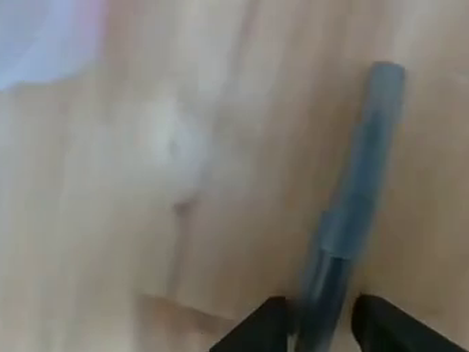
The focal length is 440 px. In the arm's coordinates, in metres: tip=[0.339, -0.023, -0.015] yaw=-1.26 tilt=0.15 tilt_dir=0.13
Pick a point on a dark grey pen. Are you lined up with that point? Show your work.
Dark grey pen: pixel (352, 197)
Going straight down, the gripper lands at: (329, 319)
Gap right in the picture ≈ 0.003 m
Gap up in the picture ≈ 0.030 m
Picture right, in the arm's axes = (cos(yaw), sin(yaw)) = (cos(-1.26), sin(-1.26)) = (0.306, -0.952)
Picture up, in the arm's axes = (-sin(yaw), cos(yaw)) = (0.952, 0.306)
Move = gap right · picture right + gap up · picture up = 0.003 · (0.306, -0.952) + 0.030 · (0.952, 0.306) = (0.029, 0.006) m
New position = tip + move = (0.339, -0.023) + (0.029, 0.006) = (0.368, -0.017) m
Distance to move = √(0.029² + 0.006²) = 0.030 m
Lined up (within 0.02 m)? 0.030 ≥ 0.02, so no
